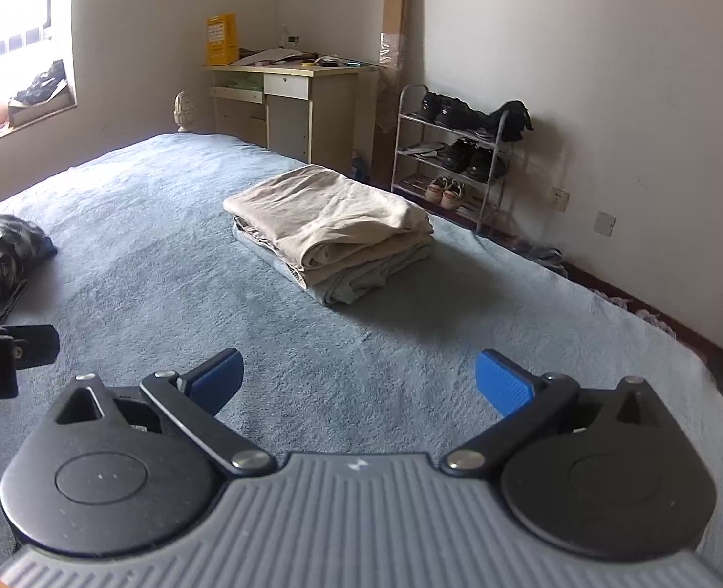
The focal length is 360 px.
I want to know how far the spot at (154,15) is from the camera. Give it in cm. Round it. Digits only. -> 110
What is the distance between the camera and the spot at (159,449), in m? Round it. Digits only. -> 0.06
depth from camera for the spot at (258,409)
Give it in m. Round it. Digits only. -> 0.35
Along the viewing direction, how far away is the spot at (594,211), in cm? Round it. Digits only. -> 118
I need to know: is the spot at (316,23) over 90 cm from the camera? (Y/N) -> Y.
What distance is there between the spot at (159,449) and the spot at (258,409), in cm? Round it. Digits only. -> 31
